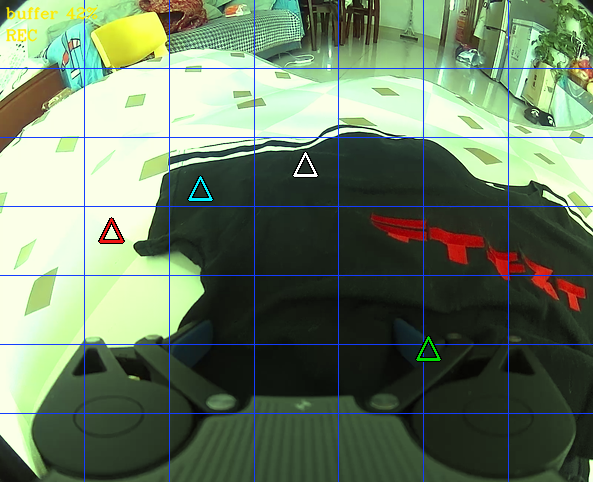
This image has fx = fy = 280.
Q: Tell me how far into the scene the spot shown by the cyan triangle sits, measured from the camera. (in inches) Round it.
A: Roughly 9 inches.
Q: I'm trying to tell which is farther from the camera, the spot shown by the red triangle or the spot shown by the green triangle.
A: The spot shown by the red triangle.
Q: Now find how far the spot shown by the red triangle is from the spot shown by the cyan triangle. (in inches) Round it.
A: Roughly 4 inches.
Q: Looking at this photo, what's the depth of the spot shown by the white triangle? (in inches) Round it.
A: Roughly 9 inches.
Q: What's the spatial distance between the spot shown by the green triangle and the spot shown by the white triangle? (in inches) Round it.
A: Roughly 7 inches.
